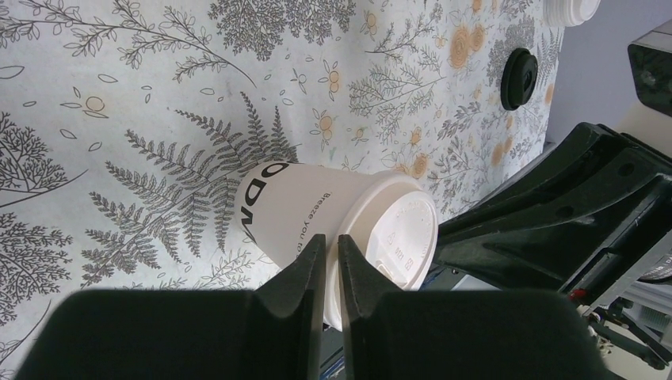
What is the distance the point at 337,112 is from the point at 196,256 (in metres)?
0.15

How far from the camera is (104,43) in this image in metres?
0.17

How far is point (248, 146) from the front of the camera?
0.23 meters

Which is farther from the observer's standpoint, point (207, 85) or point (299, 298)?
point (207, 85)

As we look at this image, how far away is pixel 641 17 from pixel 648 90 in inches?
23.34

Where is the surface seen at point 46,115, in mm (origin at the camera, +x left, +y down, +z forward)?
(136, -36, 158)

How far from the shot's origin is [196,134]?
0.683 feet

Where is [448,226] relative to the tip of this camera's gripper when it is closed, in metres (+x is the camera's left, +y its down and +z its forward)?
(-0.073, 0.002, 0.068)

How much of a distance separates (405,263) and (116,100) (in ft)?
0.57

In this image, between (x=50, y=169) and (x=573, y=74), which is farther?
(x=573, y=74)

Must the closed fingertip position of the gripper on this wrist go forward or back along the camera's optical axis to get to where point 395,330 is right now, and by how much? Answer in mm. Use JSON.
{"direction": "back", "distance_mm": 109}

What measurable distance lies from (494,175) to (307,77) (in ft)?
1.36

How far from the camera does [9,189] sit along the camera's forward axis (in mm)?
156

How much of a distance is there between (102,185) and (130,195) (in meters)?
0.01

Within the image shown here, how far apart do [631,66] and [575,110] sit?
2.073 ft

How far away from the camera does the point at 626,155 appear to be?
17.1 centimetres

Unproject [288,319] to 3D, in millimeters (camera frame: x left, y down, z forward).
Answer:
(8, 21, 57)

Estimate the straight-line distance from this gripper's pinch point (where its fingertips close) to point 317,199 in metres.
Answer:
0.03

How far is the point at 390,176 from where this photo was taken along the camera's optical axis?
16.8cm

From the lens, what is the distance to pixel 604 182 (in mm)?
174

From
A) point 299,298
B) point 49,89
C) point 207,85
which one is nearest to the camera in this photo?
point 299,298

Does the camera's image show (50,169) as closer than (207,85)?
Yes

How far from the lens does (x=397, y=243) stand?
0.17m

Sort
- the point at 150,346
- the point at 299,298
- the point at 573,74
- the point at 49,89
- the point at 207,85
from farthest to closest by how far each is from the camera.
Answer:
the point at 573,74
the point at 207,85
the point at 49,89
the point at 299,298
the point at 150,346

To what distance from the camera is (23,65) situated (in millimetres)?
148

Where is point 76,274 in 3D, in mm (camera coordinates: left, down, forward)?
(142, 44, 183)

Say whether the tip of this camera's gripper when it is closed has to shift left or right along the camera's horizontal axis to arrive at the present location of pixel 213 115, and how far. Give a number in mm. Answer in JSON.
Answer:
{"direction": "left", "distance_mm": 75}
